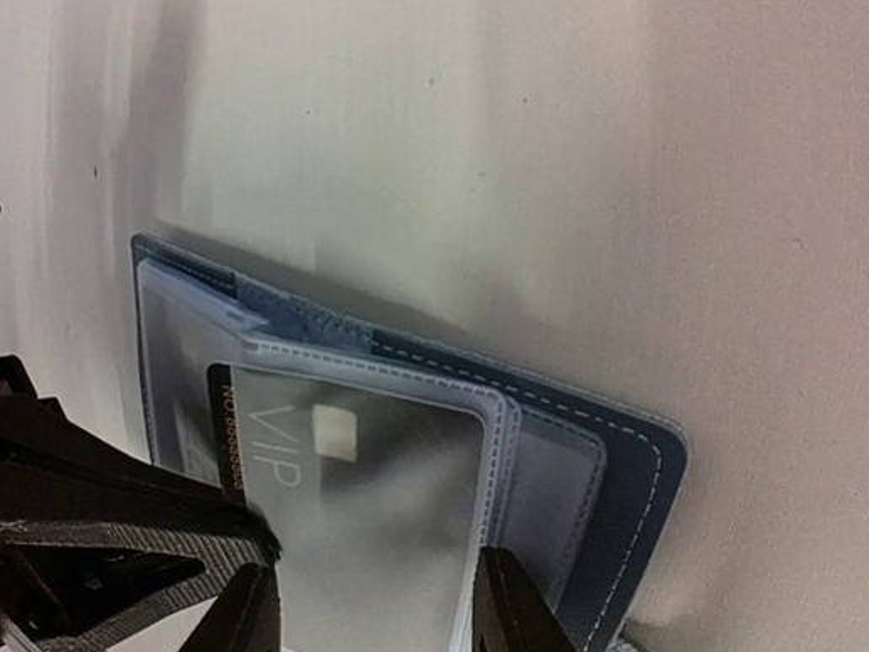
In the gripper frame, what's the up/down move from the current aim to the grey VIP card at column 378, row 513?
up 0.005 metres
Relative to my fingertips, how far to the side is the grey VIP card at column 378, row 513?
right 0.003 metres
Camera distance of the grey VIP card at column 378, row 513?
0.104 metres
